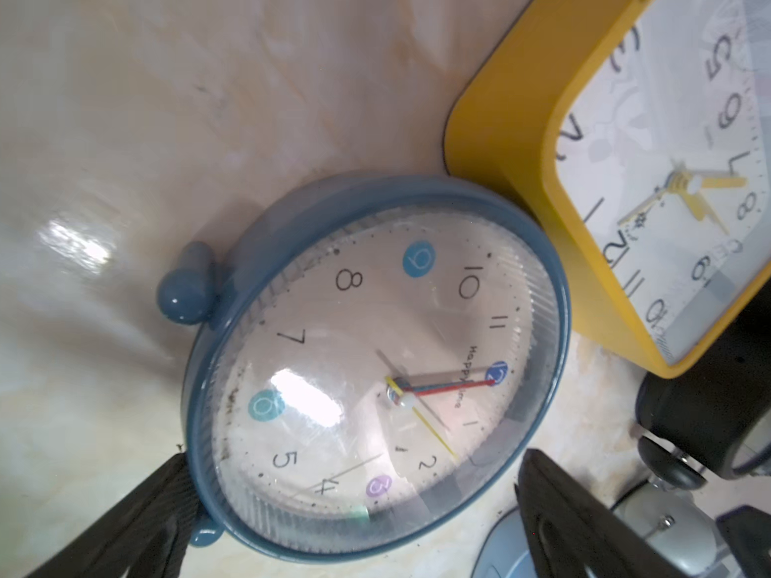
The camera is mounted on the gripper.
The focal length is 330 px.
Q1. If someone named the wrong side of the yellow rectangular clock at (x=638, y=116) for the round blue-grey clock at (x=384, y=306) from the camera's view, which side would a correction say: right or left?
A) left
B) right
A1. A

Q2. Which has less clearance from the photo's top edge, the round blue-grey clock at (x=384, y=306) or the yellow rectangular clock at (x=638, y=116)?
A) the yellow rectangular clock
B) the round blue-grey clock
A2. A

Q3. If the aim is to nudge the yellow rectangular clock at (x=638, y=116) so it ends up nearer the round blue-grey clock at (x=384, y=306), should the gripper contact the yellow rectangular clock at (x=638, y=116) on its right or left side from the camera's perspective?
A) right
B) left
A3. A

